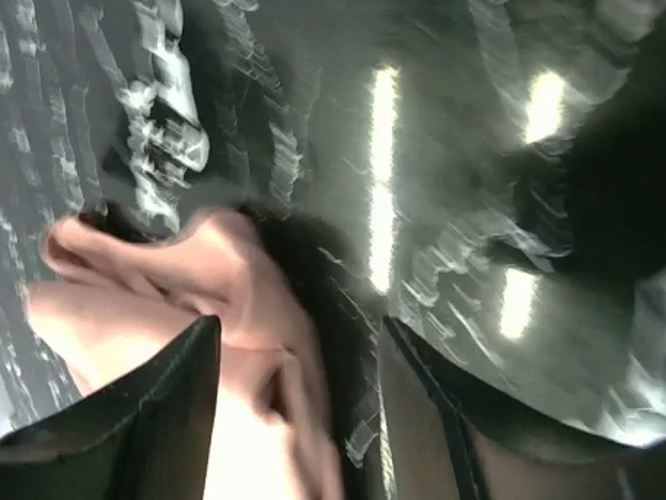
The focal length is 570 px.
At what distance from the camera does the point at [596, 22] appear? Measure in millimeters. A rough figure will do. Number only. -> 119
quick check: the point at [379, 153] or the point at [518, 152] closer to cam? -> point at [518, 152]
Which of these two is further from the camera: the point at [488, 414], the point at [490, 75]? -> point at [490, 75]
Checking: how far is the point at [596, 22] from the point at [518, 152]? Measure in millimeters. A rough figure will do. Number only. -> 33
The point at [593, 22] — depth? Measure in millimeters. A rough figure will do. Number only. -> 119
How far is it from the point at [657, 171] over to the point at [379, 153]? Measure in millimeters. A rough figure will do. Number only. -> 73
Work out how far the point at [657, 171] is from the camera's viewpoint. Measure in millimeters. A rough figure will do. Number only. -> 122
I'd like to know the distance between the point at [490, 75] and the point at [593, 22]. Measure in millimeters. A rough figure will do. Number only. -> 25
